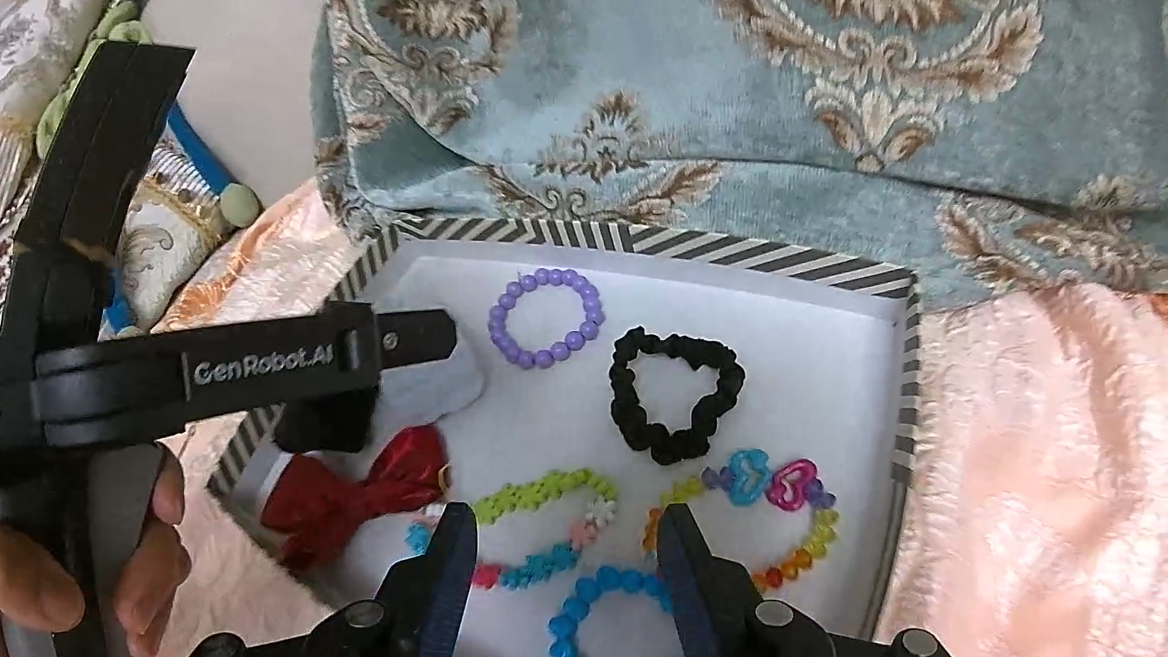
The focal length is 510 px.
[request] If I put my fingers on the right side of the black scrunchie at column 669, row 446, from the camera's view, are they between the black scrunchie at column 669, row 446 and the red bow at column 315, row 505?
[reply] No.
[request] To avoid crossing, the arm entering from the image's right edge should take which object, the black scrunchie at column 669, row 446 or the red bow at column 315, row 505?
[reply] The black scrunchie.
